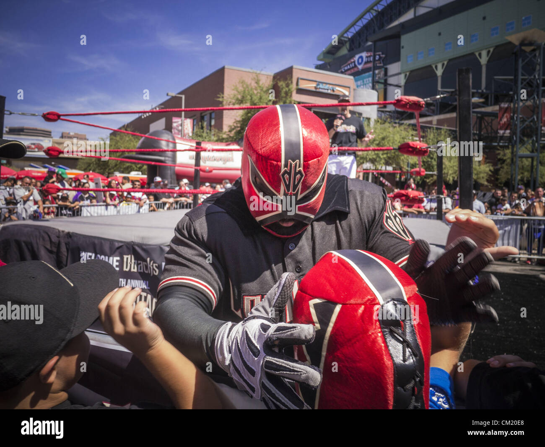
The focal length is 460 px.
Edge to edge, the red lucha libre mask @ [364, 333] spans 20.9cm.
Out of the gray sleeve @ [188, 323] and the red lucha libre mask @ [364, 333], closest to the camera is the red lucha libre mask.
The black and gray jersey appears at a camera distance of 103.7cm.
